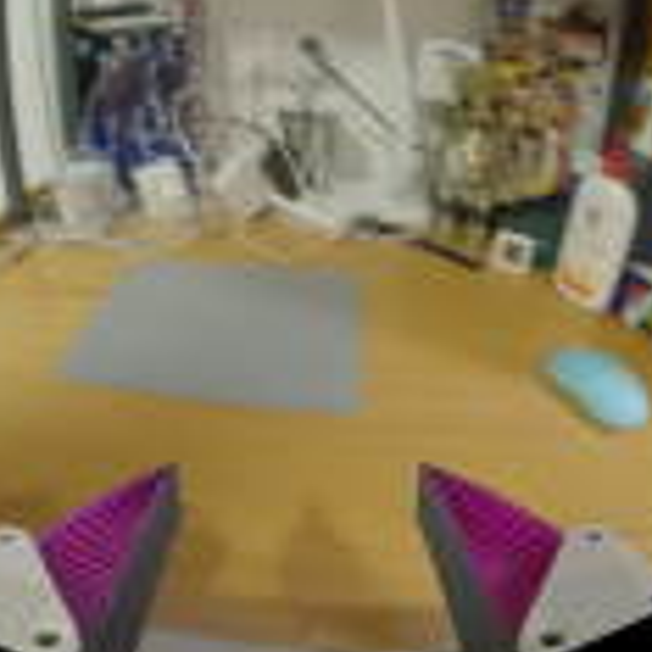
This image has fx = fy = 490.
closer to camera: the wooden tabletop located at (58,431) or the white bottle located at (599,231)? the wooden tabletop
In terms of distance to the camera, which is greater: the flat grey mouse mat located at (225,331) or the point at (147,392)? the flat grey mouse mat located at (225,331)
which one closer to camera, the point at (253,398) or the point at (303,526)? the point at (303,526)
Guess how far the point at (342,370) is from the lens. No need to be exact. approximately 16 inches
What's the depth to the point at (582,298)? No need to be exact. approximately 20 inches
What's the spatial distance between the flat grey mouse mat located at (225,331) and the white bottle located at (599,231)? No need to be exact. approximately 16 inches
